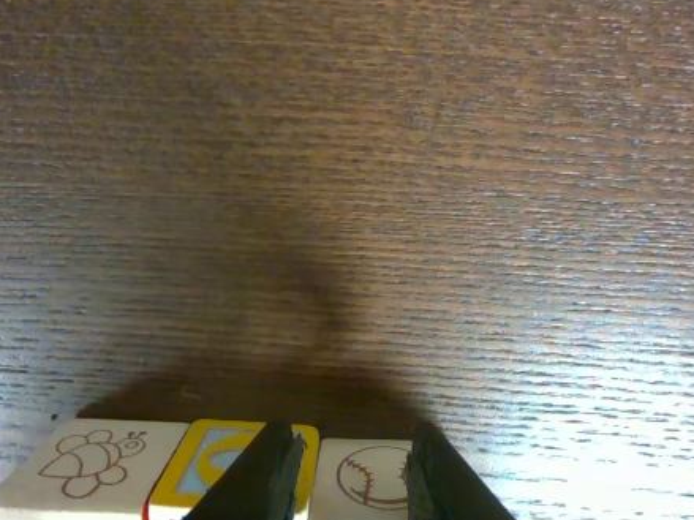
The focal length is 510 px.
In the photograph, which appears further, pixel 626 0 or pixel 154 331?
pixel 154 331

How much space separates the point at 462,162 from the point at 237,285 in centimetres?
5.5

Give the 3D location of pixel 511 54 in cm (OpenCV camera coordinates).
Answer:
(3.2, -4.1, 10.1)

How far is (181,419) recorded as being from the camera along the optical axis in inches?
4.88

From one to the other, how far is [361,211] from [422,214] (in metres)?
0.013

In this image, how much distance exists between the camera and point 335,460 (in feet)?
0.372

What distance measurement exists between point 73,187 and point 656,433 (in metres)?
0.144

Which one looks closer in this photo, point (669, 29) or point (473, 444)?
point (669, 29)

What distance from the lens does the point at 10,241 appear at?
11.4cm

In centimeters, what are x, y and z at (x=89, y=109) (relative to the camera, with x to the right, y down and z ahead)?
(-5.4, -3.1, 10.7)

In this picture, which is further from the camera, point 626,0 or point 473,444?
point 473,444

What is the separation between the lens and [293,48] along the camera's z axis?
0.102 metres

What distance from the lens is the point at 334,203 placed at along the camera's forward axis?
0.109 m

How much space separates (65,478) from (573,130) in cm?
12.4

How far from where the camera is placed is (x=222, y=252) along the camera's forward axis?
0.371ft

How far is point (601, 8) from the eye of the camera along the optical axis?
9.8cm

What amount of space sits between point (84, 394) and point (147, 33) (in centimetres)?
8.4

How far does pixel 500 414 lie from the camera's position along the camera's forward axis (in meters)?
0.120

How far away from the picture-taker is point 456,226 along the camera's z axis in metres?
0.110

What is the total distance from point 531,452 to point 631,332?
37 mm

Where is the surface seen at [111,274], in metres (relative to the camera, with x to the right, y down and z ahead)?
(-0.053, 0.003, 0.115)
